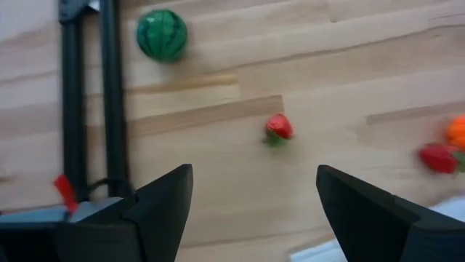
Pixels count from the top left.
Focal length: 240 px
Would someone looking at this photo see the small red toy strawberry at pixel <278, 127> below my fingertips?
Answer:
No.
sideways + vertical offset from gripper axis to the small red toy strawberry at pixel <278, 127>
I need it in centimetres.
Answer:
Right: 3.9 centimetres and down: 3.0 centimetres.
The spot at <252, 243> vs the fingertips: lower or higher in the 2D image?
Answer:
Lower.
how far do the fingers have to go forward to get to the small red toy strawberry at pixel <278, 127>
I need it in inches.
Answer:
6.2 inches.
